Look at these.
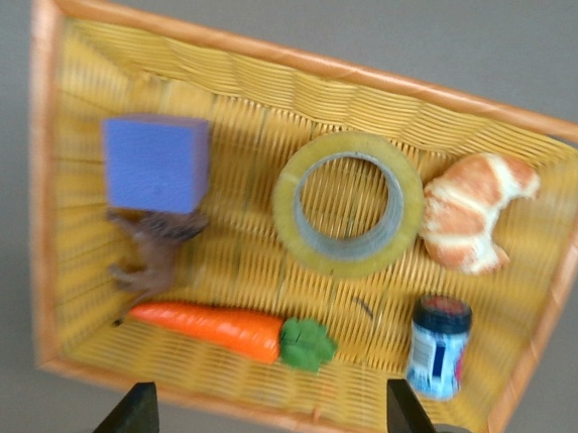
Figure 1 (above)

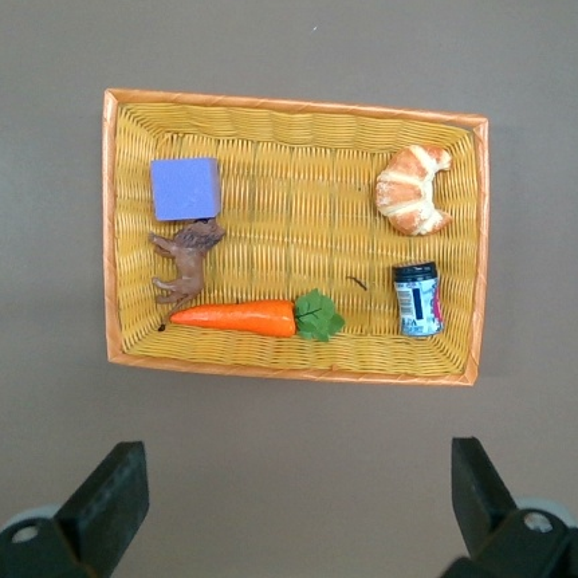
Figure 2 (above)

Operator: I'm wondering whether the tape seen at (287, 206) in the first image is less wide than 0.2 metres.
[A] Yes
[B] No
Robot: A
